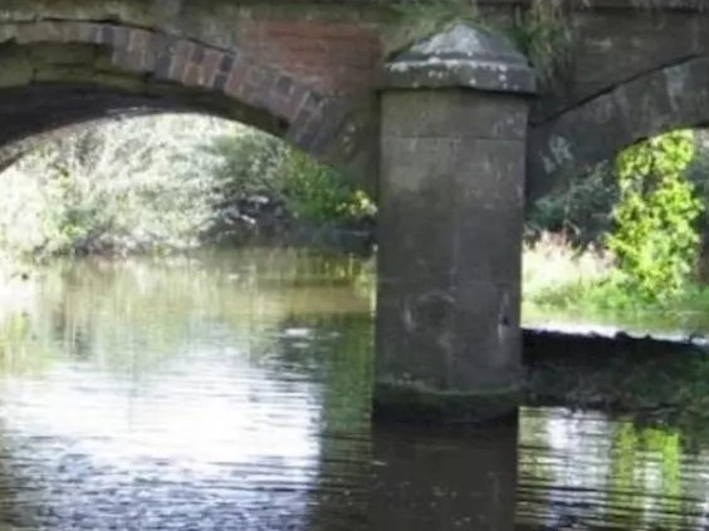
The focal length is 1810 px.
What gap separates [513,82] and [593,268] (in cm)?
1119

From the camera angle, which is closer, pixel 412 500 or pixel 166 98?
pixel 412 500

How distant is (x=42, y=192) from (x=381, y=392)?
1765 cm

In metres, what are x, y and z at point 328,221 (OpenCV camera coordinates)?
(-0.50, -0.85, 35.04)

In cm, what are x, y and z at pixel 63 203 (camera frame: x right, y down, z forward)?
(-464, -98, 2873)

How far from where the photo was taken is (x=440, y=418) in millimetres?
10138

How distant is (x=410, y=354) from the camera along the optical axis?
10.2 meters

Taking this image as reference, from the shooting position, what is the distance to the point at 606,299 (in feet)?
61.2

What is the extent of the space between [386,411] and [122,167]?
73.2 ft

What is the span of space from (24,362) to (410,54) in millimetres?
4942

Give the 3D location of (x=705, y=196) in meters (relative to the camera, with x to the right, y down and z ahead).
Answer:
(4.23, -0.84, 22.33)

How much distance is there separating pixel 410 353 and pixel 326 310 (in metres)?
9.17

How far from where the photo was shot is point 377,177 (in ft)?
34.6

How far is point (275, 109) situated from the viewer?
34.7 feet

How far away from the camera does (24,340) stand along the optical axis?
50.7 ft

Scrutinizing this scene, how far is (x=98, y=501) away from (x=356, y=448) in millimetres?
1908

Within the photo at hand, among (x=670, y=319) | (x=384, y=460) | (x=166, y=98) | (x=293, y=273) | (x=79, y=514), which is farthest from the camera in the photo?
(x=293, y=273)

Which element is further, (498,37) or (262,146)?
(262,146)

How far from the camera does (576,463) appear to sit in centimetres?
929

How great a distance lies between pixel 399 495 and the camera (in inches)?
327

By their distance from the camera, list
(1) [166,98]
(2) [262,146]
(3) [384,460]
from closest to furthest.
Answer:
(3) [384,460], (1) [166,98], (2) [262,146]

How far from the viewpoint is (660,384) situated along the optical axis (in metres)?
12.0

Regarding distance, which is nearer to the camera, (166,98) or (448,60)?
(448,60)
